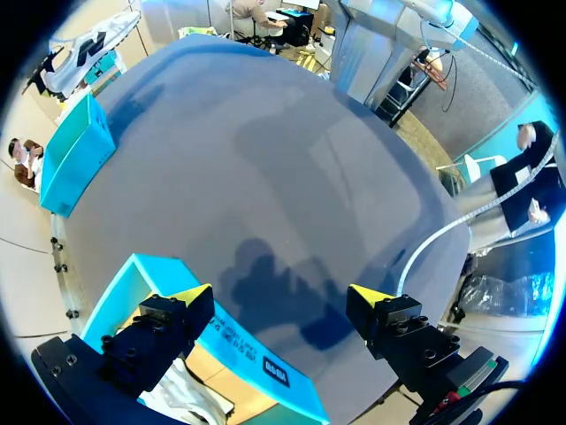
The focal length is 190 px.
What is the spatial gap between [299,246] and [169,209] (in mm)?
276

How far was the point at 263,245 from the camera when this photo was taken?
1.116ft

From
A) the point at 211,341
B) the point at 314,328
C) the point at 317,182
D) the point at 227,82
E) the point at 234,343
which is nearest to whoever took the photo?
the point at 211,341

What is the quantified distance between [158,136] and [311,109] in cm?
41.6

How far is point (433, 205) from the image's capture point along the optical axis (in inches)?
15.79

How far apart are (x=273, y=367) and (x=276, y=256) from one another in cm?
20.1

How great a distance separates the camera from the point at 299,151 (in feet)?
1.305

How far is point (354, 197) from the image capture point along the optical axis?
381 mm

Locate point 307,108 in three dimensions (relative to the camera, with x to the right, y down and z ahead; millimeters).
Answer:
(69, -289, 438)

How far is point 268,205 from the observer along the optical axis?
360 millimetres

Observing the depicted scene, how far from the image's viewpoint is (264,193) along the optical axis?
0.366 meters

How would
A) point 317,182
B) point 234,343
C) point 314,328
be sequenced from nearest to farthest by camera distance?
point 234,343, point 314,328, point 317,182

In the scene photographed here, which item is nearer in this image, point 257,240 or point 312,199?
point 257,240

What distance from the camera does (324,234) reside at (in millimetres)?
355

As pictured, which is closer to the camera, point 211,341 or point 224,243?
point 211,341

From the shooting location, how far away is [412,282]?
344 millimetres

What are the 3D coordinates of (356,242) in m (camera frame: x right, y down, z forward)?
(0.153, 0.052, 0.357)

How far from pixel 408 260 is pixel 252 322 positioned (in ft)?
1.196

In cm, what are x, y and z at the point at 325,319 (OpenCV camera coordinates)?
(8.3, 19.5, 31.3)

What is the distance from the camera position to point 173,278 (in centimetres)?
23.4

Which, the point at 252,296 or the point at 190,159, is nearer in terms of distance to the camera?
the point at 252,296

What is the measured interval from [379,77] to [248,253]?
0.900 meters

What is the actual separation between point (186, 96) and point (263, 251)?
0.503 m
